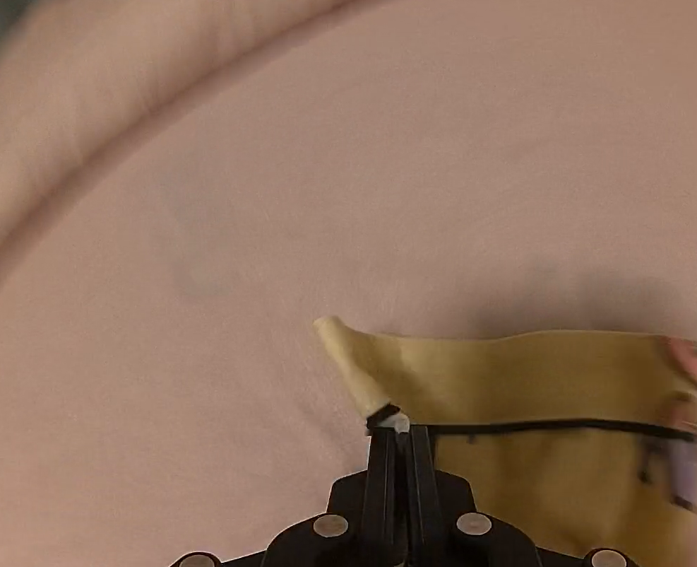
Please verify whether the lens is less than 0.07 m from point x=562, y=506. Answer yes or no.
No.

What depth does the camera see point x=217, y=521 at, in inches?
5.6

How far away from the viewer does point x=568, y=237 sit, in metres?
0.140

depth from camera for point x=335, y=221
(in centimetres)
18.2

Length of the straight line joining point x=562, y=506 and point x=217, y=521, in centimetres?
12.3

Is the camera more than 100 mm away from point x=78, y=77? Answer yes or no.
Yes.

